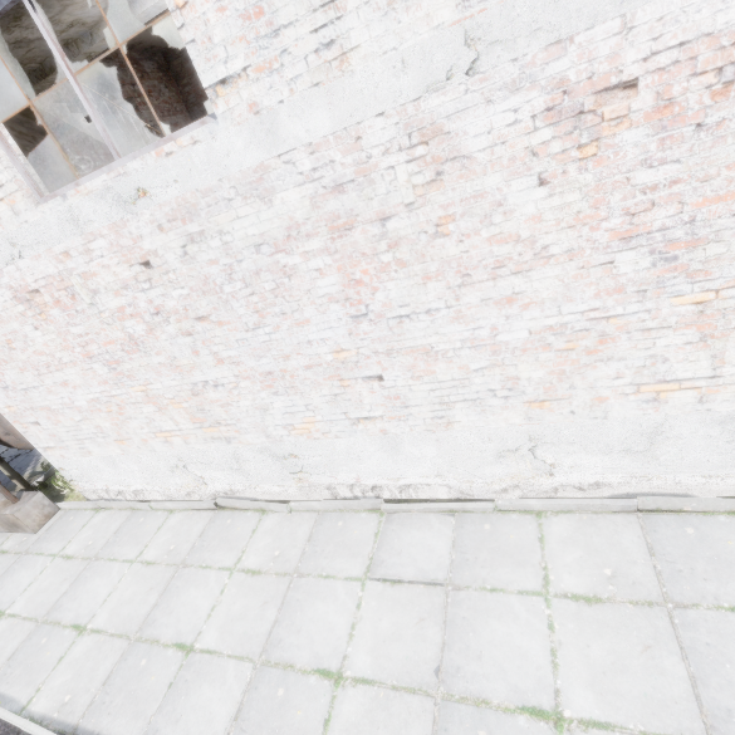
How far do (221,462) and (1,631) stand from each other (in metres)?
4.10

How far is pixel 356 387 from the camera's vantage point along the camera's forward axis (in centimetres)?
467

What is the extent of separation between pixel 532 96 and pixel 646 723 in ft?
15.4

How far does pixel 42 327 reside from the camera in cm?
547

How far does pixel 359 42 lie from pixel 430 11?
1.64 ft

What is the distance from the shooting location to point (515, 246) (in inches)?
133

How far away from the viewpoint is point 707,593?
356 cm

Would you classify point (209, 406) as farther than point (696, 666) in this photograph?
Yes

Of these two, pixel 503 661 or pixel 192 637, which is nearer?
pixel 503 661

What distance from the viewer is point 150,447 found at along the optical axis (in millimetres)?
6488

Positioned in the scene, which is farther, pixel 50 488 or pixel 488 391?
pixel 50 488

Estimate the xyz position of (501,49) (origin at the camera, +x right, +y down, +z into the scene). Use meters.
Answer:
(0.89, -2.09, 2.72)

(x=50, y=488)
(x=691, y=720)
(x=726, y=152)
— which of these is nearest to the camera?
(x=726, y=152)

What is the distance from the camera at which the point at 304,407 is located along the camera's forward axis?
506 centimetres

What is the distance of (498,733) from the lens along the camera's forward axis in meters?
3.21

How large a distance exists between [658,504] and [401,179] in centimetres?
425

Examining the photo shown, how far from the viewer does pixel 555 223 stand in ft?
10.5

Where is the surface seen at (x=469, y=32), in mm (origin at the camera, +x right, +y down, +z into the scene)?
(667, -2199, 2713)

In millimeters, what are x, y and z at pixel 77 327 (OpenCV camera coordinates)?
(-3823, -523, 5293)

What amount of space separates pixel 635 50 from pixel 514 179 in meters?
0.93

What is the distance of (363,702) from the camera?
3686 millimetres

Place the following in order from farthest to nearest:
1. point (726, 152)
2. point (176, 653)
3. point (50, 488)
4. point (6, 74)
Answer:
point (50, 488), point (6, 74), point (176, 653), point (726, 152)

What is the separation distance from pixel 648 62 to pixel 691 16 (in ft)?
0.83
